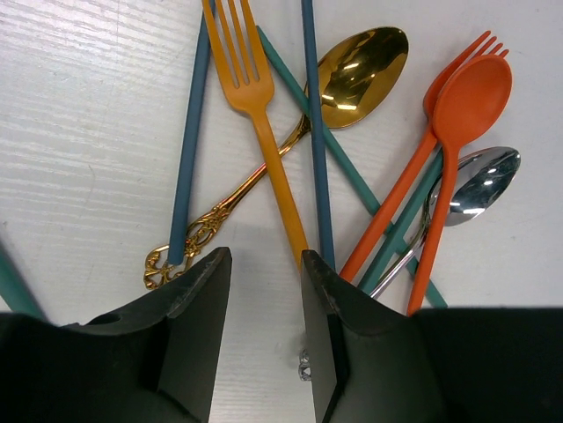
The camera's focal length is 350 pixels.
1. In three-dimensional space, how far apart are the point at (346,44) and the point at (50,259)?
0.163 m
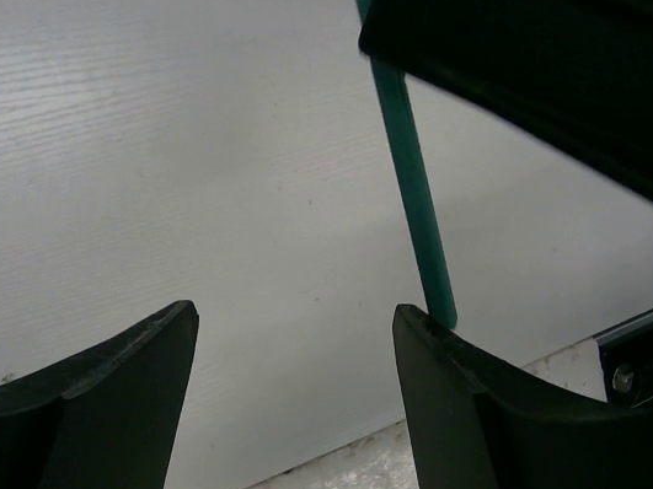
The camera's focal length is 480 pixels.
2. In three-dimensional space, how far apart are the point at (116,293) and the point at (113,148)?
0.096 m
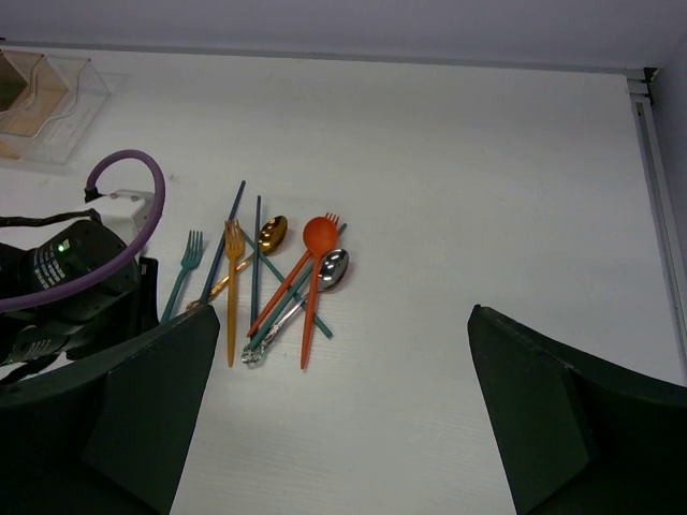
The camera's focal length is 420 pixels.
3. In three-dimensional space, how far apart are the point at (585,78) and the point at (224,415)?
0.656 m
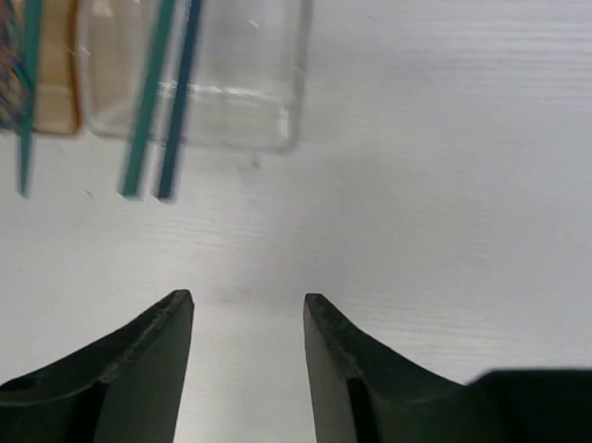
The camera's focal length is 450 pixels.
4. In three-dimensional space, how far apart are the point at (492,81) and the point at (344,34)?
0.074 m
